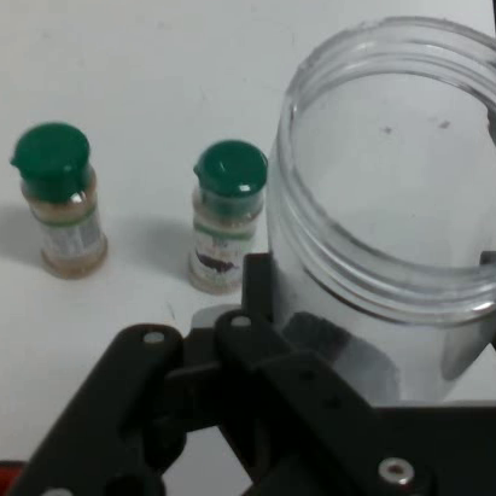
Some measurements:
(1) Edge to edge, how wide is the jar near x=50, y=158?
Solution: Approx. 3.4 cm.
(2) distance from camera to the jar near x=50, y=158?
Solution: Approx. 35.8 cm.
